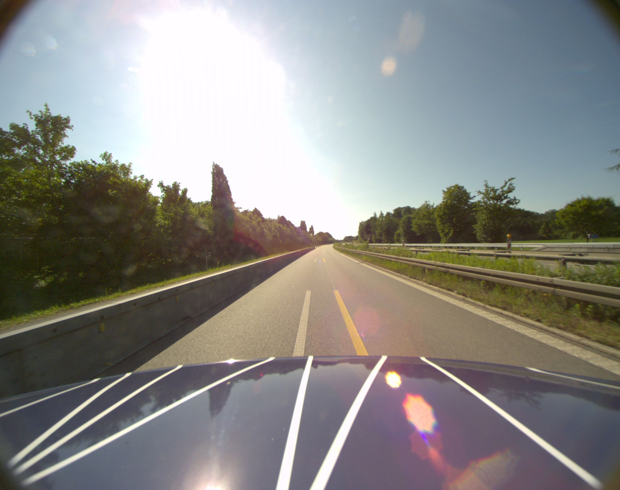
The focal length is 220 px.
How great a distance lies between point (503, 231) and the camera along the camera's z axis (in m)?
23.9

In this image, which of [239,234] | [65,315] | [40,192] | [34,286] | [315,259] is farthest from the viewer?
[239,234]

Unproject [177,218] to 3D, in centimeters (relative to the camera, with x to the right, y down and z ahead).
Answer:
(-1350, -291, 2192)

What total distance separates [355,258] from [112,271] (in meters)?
18.9

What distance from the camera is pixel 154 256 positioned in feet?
59.9

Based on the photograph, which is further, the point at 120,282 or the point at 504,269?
the point at 120,282

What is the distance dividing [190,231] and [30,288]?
12535mm

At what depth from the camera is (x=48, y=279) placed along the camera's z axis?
1179 centimetres

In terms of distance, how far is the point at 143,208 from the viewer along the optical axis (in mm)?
14366

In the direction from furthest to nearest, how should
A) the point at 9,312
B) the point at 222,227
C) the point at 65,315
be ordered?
the point at 222,227
the point at 9,312
the point at 65,315

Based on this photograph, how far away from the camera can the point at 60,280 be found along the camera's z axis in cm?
1148

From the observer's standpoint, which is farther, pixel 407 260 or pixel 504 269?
pixel 407 260

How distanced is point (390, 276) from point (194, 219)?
19120 millimetres

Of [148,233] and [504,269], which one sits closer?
[504,269]

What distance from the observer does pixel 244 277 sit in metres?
8.40

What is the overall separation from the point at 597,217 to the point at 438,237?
24.6 m

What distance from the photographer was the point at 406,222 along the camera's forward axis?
159ft

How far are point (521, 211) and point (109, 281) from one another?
37887 mm

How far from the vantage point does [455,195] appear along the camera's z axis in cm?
3118

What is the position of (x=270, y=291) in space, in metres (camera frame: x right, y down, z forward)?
(-1.48, 1.60, 7.86)

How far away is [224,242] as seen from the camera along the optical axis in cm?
2654

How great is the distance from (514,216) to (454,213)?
23.1 feet

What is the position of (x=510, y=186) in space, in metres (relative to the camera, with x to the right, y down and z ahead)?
(22.07, -6.68, 24.07)
